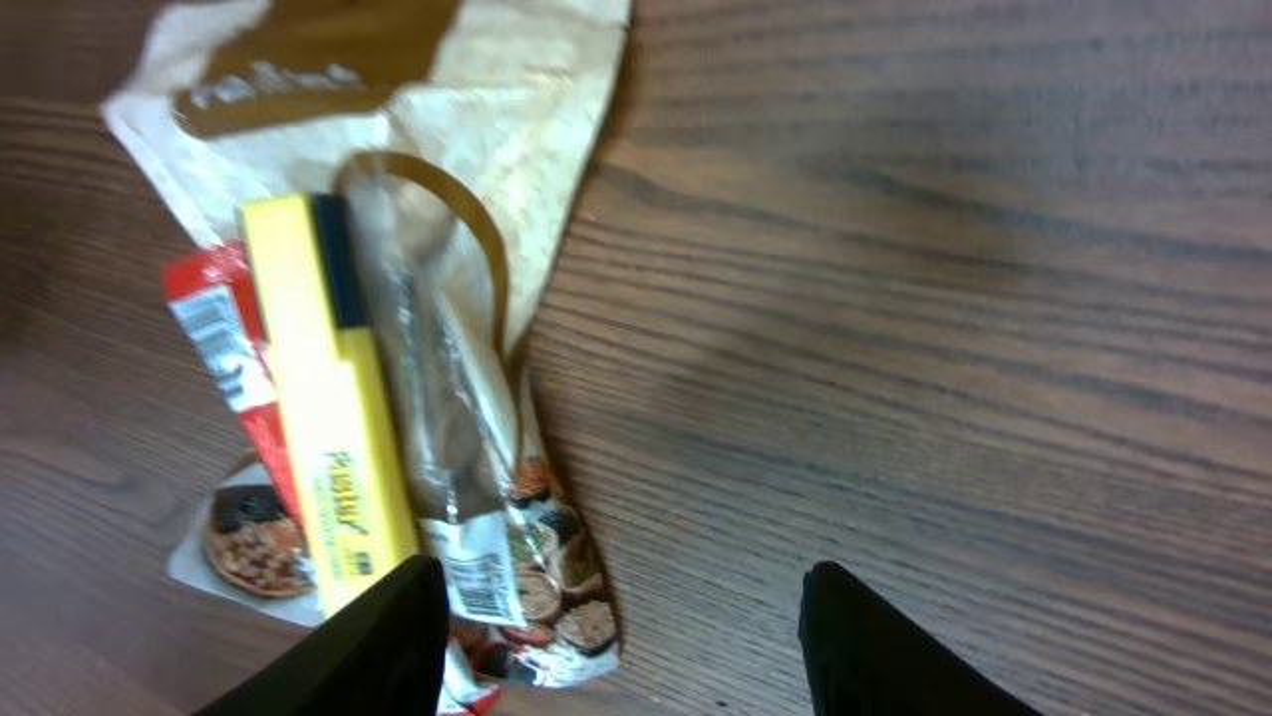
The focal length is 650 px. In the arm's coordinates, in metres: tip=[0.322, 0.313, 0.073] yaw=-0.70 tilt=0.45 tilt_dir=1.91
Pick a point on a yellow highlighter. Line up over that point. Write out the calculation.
Yellow highlighter: at (324, 364)
Where the gripper would land: (751, 430)
Error right in the picture ≈ -0.092 m
Error up in the picture ≈ 0.019 m
Picture right, in the arm's axes = (cos(yaw), sin(yaw)) = (cos(-0.70), sin(-0.70)) = (0.765, -0.644)
Picture up, in the arm's axes = (-sin(yaw), cos(yaw)) = (0.644, 0.765)
Move = error right × picture right + error up × picture up = -0.092 × (0.765, -0.644) + 0.019 × (0.644, 0.765) = (-0.058, 0.074) m
Target = tip + move = (0.322, 0.313) + (-0.058, 0.074) = (0.264, 0.387) m
Distance to move = √((-0.058)² + 0.074²) = 0.094 m
Lined up before moving (within 0.02 m)? 0.094 ≥ 0.02, so no
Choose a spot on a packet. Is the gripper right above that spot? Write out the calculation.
Packet: at (418, 106)
Where the gripper would land: (751, 430)
Error right in the picture ≈ -0.070 m
Error up in the picture ≈ 0.078 m
Picture right, in the arm's axes = (cos(yaw), sin(yaw)) = (cos(-0.70), sin(-0.70)) = (0.765, -0.644)
Picture up, in the arm's axes = (-sin(yaw), cos(yaw)) = (0.644, 0.765)
Move = error right × picture right + error up × picture up = -0.070 × (0.765, -0.644) + 0.078 × (0.644, 0.765) = (-0.003, 0.105) m
Target = tip + move = (0.322, 0.313) + (-0.003, 0.105) = (0.319, 0.418) m
Distance to move = √((-0.003)² + 0.105²) = 0.105 m
Lined up (within 0.02 m)? 0.105 ≥ 0.02, so no
